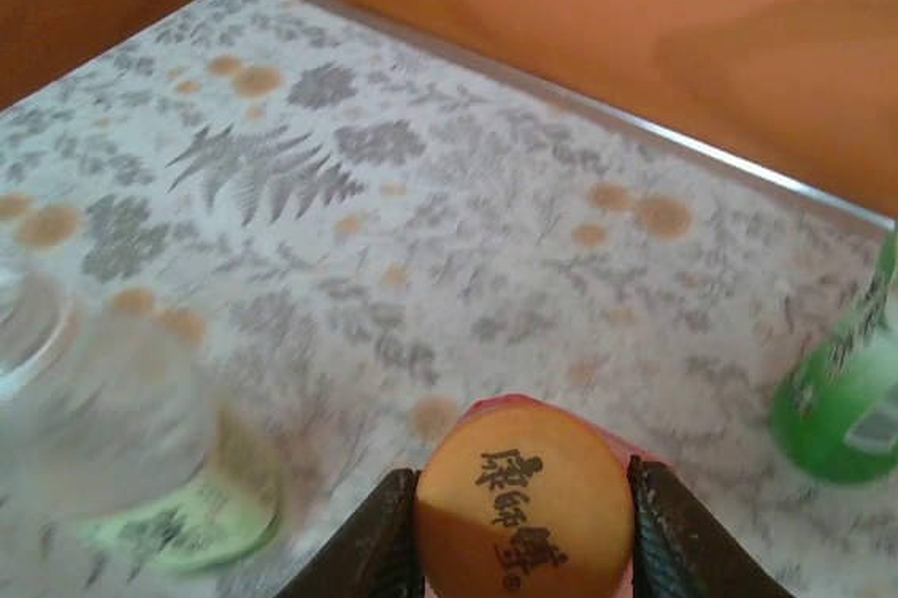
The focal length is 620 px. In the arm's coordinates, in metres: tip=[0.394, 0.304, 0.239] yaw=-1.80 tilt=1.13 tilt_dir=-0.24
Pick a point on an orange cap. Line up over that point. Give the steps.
Orange cap: at (524, 535)
Where the gripper would land: (523, 496)
Offset right in the image ≈ 0.000 m
Offset up in the image ≈ -0.010 m
Image right, in the arm's axes = (cos(yaw), sin(yaw)) = (cos(-1.80), sin(-1.80)) = (-0.227, -0.974)
Image up, in the arm's axes = (-sin(yaw), cos(yaw)) = (0.974, -0.227)
Move = offset right × image right + offset up × image up = 0.000 × (-0.227, -0.974) + (-0.010) × (0.974, -0.227) = (-0.010, 0.002) m
New position = tip + move = (0.394, 0.304) + (-0.010, 0.002) = (0.384, 0.306) m
Length of the move = √((-0.010)² + 0.002²) = 0.010 m
Lined up before moving (within 0.02 m)? 0.010 < 0.02, so yes
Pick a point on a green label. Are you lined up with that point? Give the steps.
Green label: at (191, 522)
Where the gripper would land: (523, 496)
Offset right in the image ≈ -0.120 m
Offset up in the image ≈ 0.038 m (measured in the arm's xy plane; from this camera angle, the point appears below the landing spot)
Image right, in the arm's axes = (cos(yaw), sin(yaw)) = (cos(-1.80), sin(-1.80)) = (-0.227, -0.974)
Image up, in the arm's axes = (-sin(yaw), cos(yaw)) = (0.974, -0.227)
Move = offset right × image right + offset up × image up = -0.120 × (-0.227, -0.974) + 0.038 × (0.974, -0.227) = (0.064, 0.108) m
New position = tip + move = (0.394, 0.304) + (0.064, 0.108) = (0.458, 0.412) m
Length of the move = √(0.064² + 0.108²) = 0.126 m
Lined up (within 0.02 m)? 0.126 ≥ 0.02, so no
